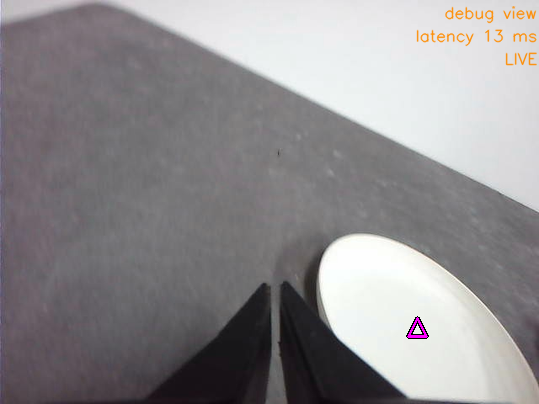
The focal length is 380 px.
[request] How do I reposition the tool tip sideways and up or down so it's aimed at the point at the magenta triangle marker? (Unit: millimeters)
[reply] Right: 119 millimetres, then down: 143 millimetres.
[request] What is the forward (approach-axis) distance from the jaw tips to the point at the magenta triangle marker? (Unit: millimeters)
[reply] 164 millimetres.
